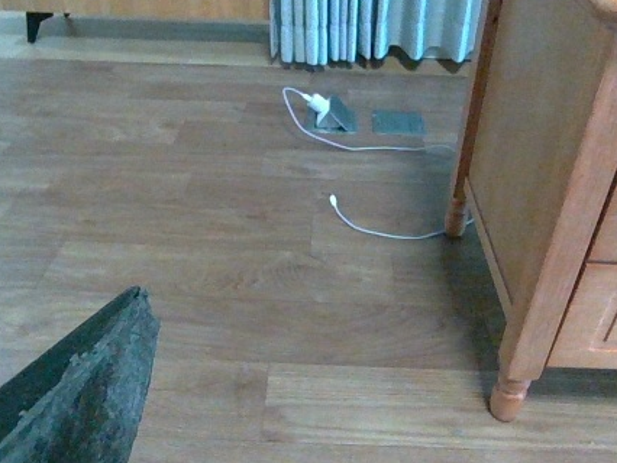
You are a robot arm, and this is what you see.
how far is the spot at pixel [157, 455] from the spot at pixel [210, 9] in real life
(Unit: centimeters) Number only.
131.0

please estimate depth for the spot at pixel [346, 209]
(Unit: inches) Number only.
42.0

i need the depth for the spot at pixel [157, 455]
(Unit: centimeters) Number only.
67.6

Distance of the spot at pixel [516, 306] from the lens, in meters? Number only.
0.613

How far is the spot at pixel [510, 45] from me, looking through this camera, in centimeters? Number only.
66.4

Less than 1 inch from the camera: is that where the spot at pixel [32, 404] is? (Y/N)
N

